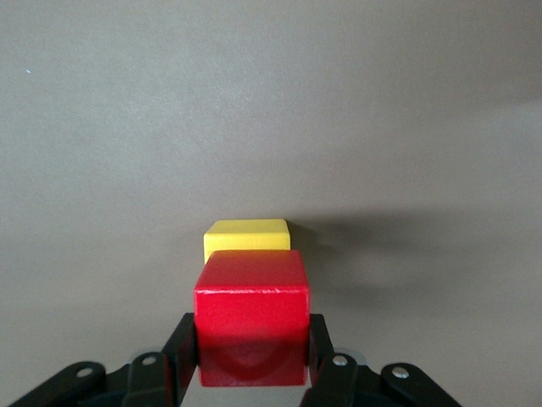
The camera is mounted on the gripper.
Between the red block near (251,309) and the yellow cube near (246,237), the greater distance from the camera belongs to the yellow cube.
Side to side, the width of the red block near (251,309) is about 5.1 cm.
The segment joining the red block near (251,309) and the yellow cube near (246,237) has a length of 5.0 cm.
